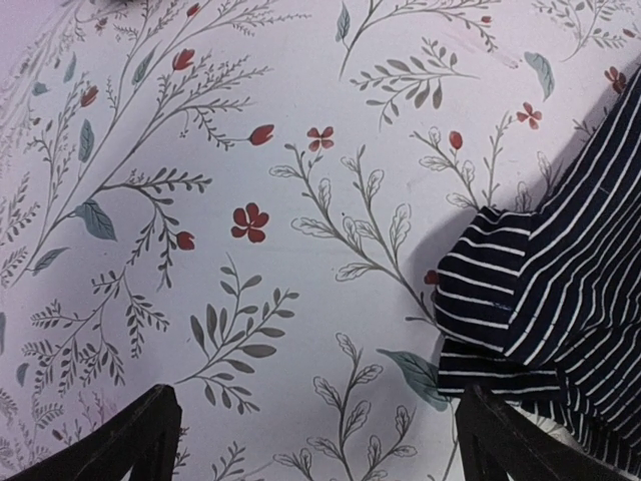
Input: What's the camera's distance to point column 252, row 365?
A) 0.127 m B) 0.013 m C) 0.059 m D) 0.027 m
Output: A
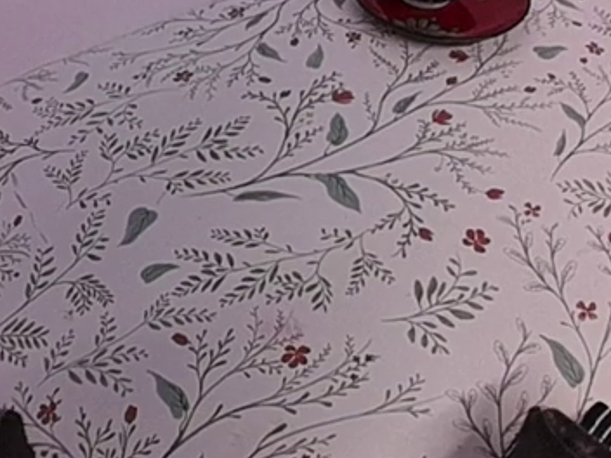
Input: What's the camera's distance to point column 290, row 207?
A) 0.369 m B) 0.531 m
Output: A
